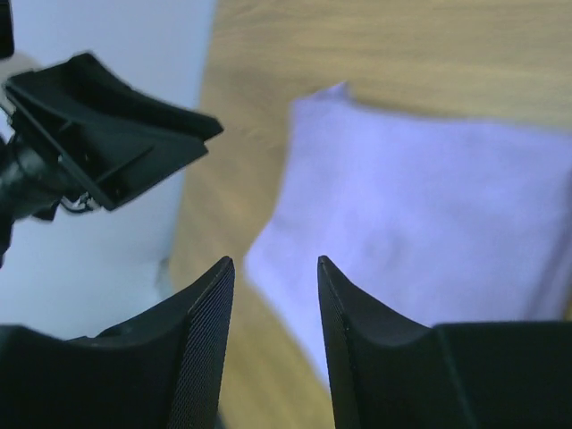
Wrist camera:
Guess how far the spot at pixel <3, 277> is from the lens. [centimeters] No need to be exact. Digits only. 69
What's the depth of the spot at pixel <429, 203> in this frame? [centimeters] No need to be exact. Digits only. 23
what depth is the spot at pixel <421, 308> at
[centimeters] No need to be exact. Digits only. 22
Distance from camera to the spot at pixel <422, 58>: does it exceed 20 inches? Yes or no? No.
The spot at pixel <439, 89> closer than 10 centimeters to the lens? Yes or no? No.
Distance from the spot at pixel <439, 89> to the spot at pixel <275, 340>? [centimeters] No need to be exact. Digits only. 31
